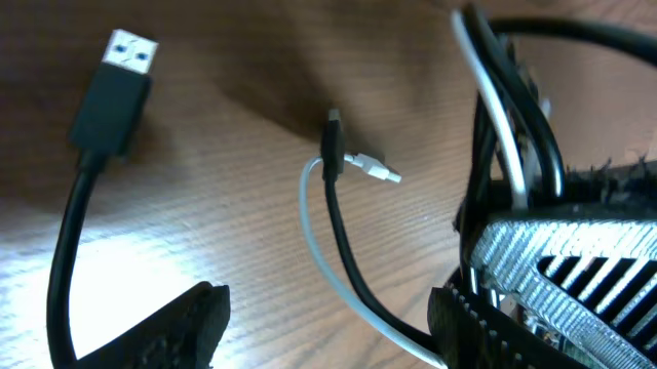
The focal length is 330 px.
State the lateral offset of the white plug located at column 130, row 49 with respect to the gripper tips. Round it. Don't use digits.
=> six centimetres to the left
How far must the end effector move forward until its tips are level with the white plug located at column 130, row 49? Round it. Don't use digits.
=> four centimetres
